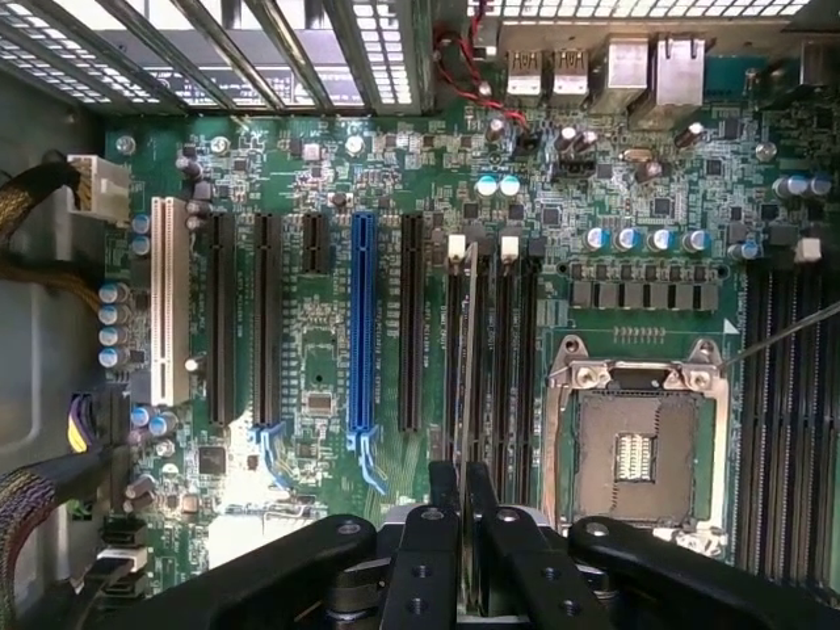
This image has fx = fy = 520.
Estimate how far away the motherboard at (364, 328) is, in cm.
21.8
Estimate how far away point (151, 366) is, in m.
0.225
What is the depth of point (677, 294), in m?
0.209
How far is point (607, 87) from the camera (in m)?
0.188
